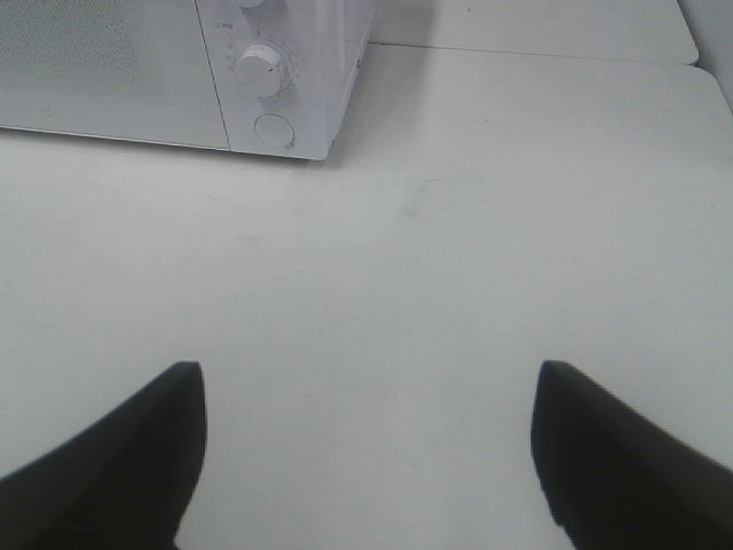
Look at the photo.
hmm, the round button at pixel [273, 128]... left of my hand or right?
Left
After a 200 millimetres push forward along its pointing axis, is the end effector still shy of the round button at pixel [273, 128]? Reply YES or NO.
YES
